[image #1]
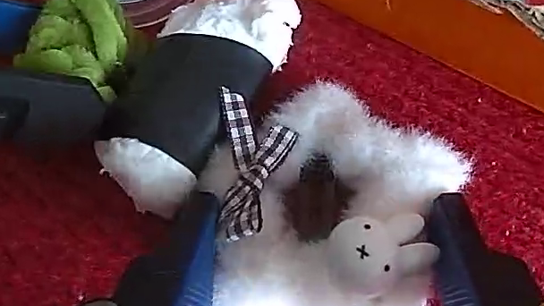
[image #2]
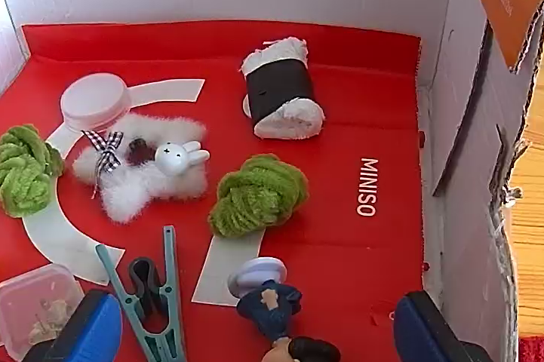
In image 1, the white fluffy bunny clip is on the right.
